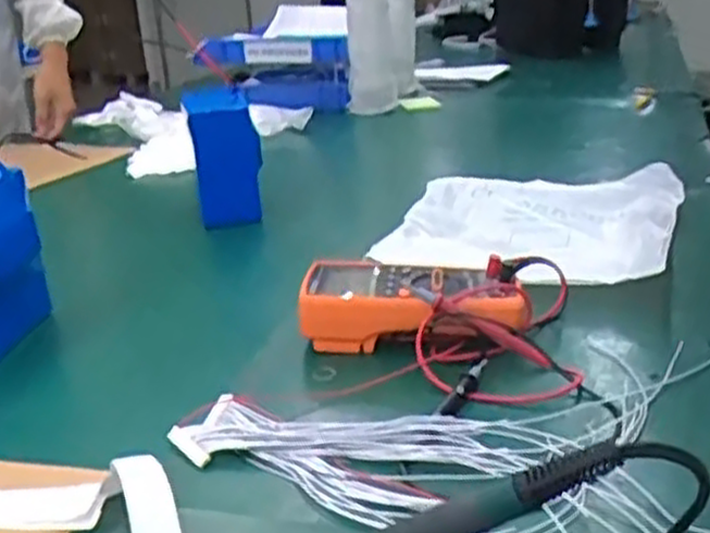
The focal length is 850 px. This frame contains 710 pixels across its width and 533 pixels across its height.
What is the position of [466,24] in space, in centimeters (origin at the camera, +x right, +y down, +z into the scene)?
(29.5, -63.6, 222.4)

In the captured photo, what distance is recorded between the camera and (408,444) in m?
0.546

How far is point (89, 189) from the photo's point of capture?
1.240 m

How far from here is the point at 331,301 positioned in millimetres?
660

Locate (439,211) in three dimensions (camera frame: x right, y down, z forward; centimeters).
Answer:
(9.2, -5.9, 91.5)

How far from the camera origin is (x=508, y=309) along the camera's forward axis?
65.4cm

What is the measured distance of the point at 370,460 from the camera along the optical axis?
540 mm

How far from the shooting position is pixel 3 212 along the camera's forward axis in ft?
2.377

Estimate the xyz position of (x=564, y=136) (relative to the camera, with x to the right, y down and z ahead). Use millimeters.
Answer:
(344, -213, 1378)

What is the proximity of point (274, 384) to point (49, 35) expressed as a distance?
0.930 meters

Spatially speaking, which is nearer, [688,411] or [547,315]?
[688,411]

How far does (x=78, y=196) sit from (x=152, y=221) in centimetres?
18.1

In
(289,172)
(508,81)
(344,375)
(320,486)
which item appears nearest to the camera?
(320,486)

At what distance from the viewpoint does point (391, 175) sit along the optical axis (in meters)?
1.374

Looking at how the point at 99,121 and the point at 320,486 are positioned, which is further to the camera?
the point at 99,121

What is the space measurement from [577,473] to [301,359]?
0.444 metres

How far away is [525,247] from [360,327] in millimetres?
288

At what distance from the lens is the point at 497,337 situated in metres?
0.637

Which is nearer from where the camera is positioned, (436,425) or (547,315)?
(436,425)

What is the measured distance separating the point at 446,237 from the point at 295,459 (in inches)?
15.40

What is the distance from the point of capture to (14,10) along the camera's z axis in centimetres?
139.4

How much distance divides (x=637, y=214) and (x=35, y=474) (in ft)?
2.092

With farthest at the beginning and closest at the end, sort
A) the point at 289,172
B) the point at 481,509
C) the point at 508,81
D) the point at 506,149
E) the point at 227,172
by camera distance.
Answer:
the point at 508,81 → the point at 506,149 → the point at 289,172 → the point at 227,172 → the point at 481,509
